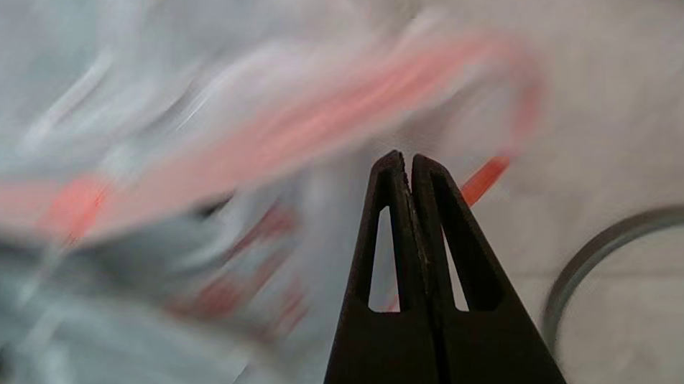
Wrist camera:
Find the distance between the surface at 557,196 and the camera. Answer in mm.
Approx. 385 mm.
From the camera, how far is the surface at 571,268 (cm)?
Approx. 39.5 cm.
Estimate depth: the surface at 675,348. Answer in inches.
Approx. 15.4 in.
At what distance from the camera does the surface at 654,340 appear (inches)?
Approx. 15.5 in.
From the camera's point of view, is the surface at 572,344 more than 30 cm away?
Yep.
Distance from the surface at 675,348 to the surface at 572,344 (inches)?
Approx. 3.4 in.
